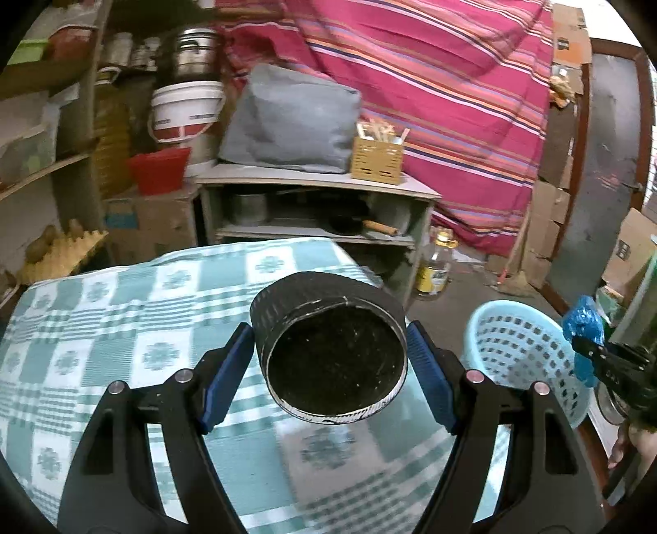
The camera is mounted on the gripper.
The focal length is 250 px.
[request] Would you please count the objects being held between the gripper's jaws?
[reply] There is one object held between the gripper's jaws.
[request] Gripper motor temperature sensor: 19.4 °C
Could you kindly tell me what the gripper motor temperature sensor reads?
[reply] The gripper motor temperature sensor reads 19.4 °C.
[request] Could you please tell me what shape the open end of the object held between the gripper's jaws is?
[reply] The open end is round.
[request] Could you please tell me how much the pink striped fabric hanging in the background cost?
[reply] I'm sorry, but the price of the pink striped fabric can't be told from the photo.
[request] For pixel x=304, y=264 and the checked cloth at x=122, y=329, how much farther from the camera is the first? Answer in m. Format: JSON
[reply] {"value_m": 0.176}
